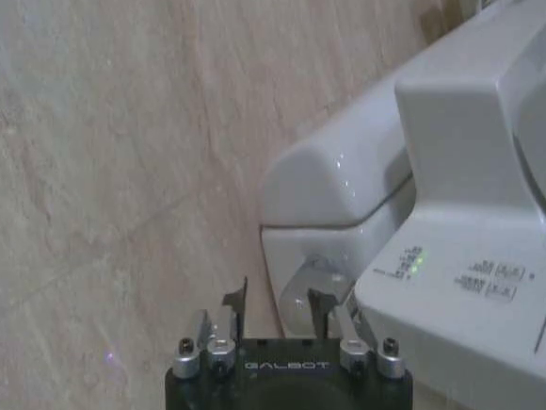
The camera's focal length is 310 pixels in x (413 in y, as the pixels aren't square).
**What is the distance between the camera and the point at (530,189)?**
Looks like 197mm.

**Next: the point at (361,18) or the point at (204,43), which is closer to the camera?**
The point at (204,43) is closer to the camera.

**Depth to the point at (422,230), please.**
The point at (422,230) sits about 242mm away.

